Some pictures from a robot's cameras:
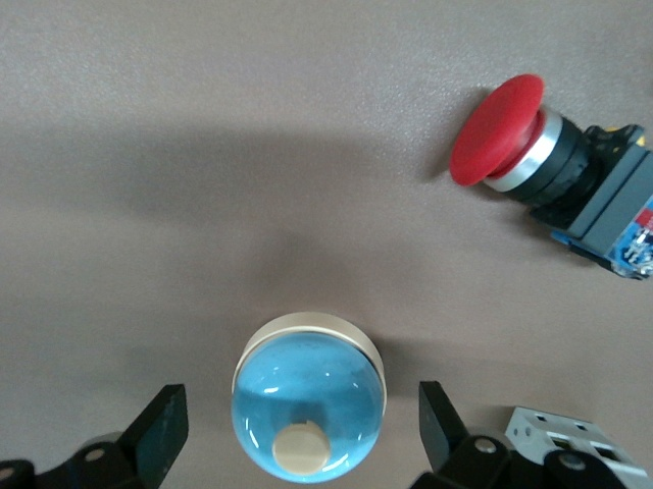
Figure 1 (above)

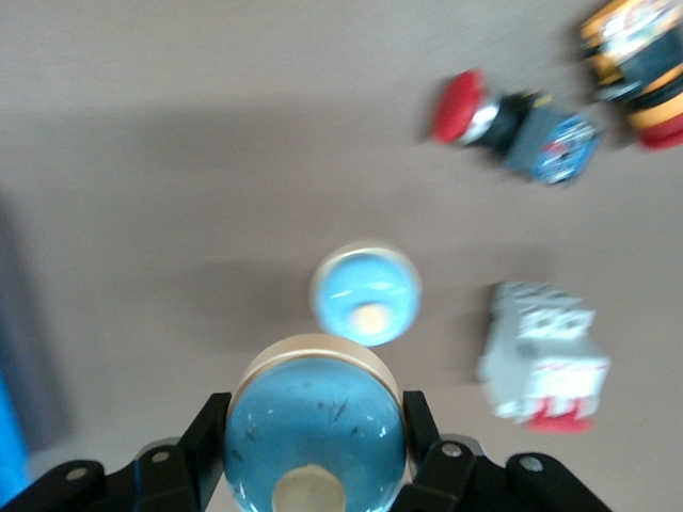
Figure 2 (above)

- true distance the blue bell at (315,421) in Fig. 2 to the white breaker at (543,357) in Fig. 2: 160 mm
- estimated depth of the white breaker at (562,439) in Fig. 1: 154 mm
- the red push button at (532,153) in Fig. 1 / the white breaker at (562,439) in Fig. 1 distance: 115 mm
